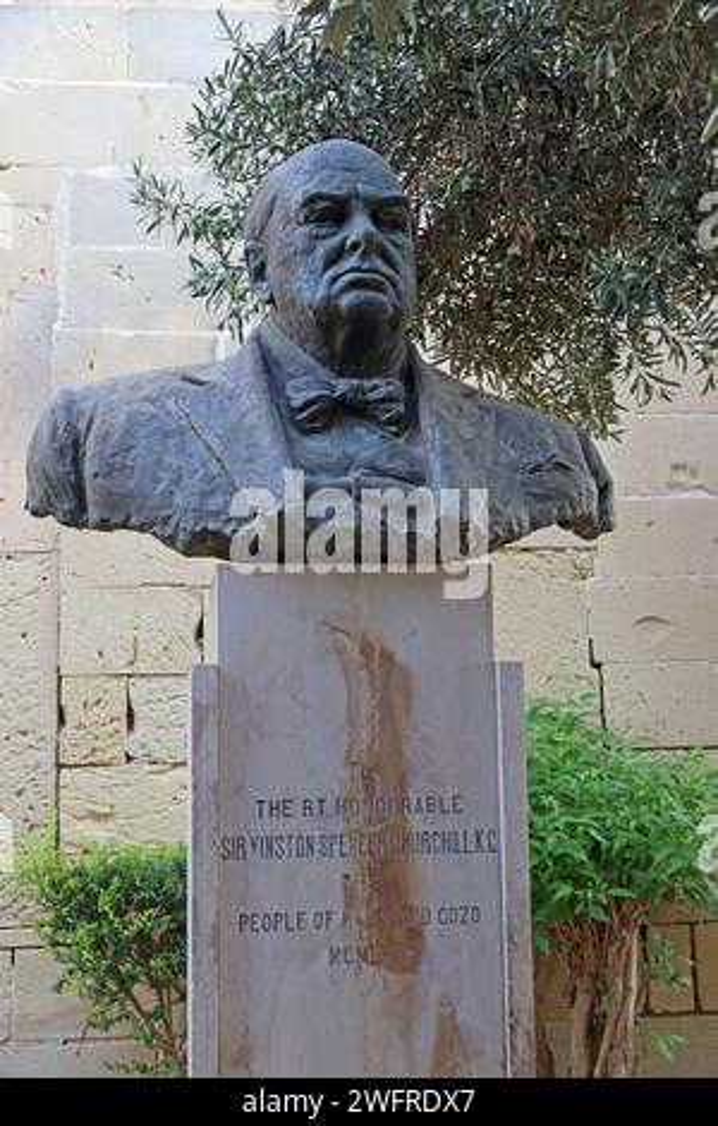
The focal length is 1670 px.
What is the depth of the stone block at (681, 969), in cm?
530.1
